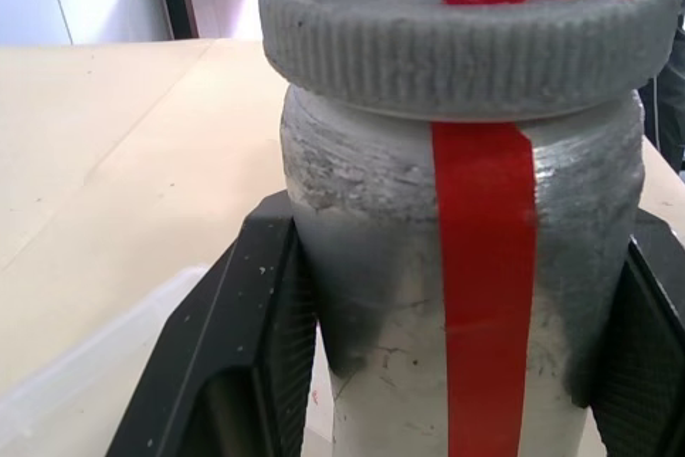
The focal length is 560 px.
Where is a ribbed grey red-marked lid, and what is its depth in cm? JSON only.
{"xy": [362, 31], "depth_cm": 5.3}
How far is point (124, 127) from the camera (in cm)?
40.3
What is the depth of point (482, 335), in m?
0.064
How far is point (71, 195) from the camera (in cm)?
32.2
